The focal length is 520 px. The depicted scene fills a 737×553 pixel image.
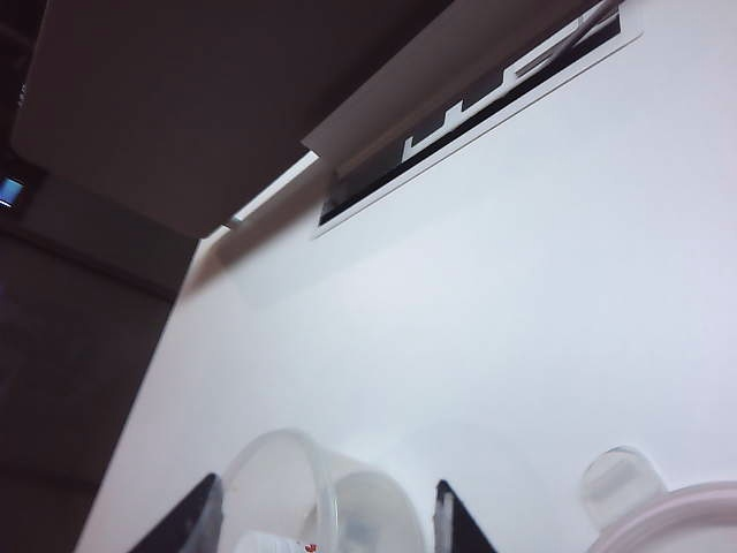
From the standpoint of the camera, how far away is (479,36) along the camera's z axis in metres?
0.471

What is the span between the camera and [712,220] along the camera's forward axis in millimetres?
246

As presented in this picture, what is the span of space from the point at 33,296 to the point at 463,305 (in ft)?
7.549

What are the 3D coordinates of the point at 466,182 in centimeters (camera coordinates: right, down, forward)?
(7.4, -7.4, 42.1)

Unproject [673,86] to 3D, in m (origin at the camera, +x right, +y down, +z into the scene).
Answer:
(0.169, -0.106, 0.298)

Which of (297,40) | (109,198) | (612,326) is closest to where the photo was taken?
(612,326)

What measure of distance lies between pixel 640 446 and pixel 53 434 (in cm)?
237.7

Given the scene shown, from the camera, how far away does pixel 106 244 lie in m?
2.354

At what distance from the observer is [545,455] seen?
0.861 feet

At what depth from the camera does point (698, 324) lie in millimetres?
231

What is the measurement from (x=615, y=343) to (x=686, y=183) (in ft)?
0.292

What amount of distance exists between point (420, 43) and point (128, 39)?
302 mm

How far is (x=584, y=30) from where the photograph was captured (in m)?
0.383

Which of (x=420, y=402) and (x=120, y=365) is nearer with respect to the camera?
(x=420, y=402)

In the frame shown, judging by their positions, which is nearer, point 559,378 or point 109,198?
point 559,378

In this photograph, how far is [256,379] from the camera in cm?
58.0

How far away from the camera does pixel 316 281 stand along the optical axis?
56.8 centimetres

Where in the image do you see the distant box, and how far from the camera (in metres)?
(289, 472), 0.359 metres
